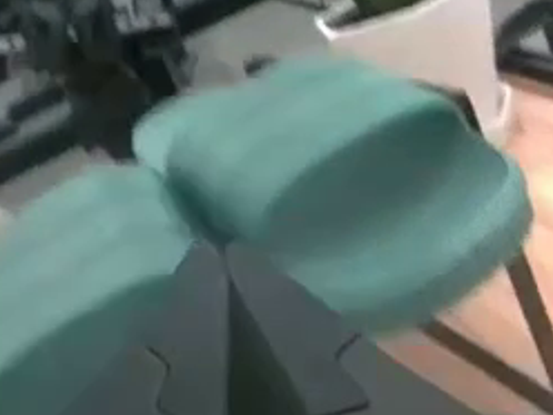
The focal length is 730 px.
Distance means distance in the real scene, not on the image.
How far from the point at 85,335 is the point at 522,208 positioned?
0.142 metres

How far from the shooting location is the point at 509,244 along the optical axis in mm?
226

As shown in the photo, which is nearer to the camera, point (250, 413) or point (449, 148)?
point (250, 413)

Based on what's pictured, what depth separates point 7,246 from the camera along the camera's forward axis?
0.274 metres

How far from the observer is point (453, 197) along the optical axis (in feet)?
0.840

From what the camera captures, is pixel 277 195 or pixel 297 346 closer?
pixel 297 346

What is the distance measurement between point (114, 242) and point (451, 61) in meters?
0.402

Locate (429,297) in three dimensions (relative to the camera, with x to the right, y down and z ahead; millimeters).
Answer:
(42, 25, 218)

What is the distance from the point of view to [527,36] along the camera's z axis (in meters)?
0.744

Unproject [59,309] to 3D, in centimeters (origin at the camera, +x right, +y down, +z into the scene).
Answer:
(-7.3, 3.4, 23.8)

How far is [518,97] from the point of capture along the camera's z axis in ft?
2.253

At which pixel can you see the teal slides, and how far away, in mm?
(342, 186), 264 mm

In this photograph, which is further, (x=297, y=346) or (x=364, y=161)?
(x=364, y=161)

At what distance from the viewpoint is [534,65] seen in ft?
2.297

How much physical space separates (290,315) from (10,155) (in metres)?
1.067

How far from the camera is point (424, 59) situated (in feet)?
1.896

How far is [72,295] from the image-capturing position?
9.45 inches

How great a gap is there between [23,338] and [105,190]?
6.8 centimetres
